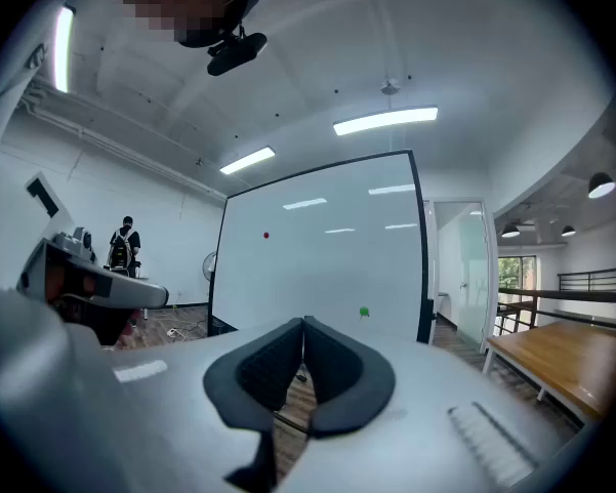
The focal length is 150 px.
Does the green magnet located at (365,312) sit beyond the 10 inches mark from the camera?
yes
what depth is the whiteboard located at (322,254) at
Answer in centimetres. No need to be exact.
62
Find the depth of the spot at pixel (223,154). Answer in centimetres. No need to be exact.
282
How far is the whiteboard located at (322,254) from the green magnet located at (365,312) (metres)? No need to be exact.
0.27
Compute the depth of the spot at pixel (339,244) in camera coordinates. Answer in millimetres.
588
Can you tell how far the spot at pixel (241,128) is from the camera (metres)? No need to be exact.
2.24
